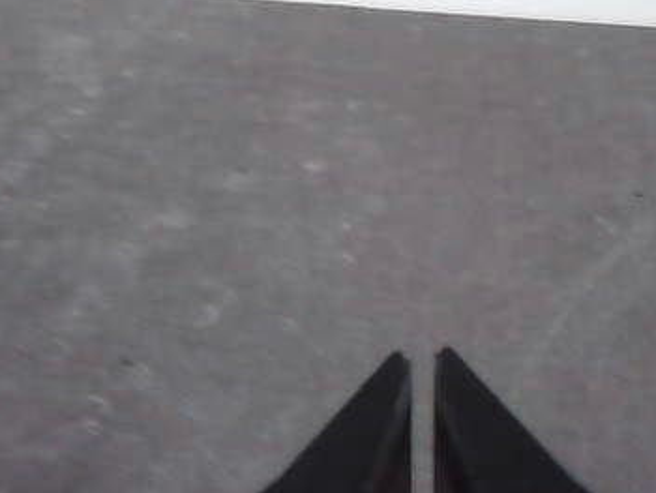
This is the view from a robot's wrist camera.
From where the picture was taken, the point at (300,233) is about 437 mm away.
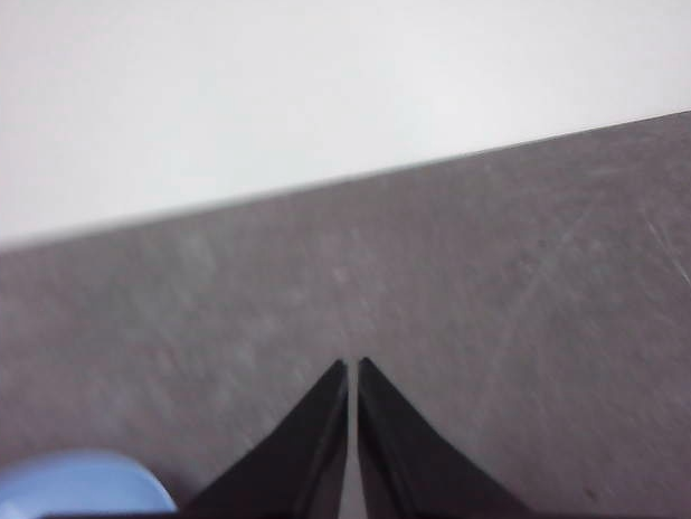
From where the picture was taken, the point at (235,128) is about 696 mm away.
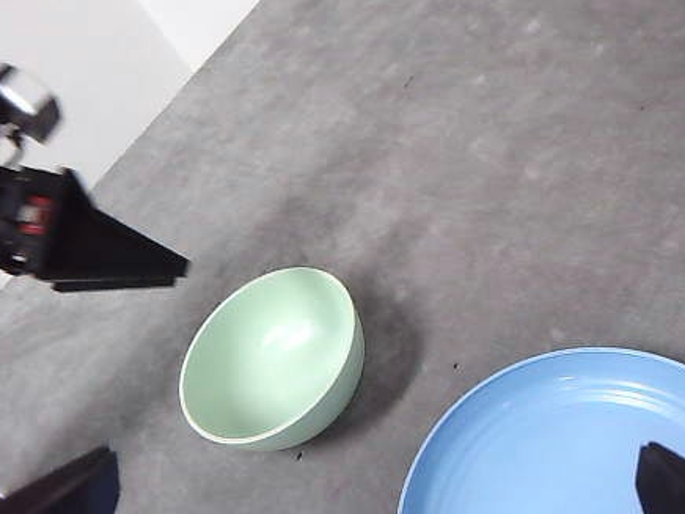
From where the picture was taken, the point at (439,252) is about 529 mm away.
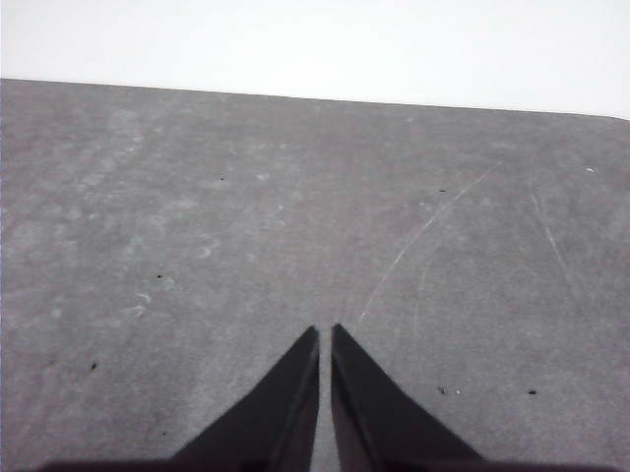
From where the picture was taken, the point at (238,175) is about 463 mm away.
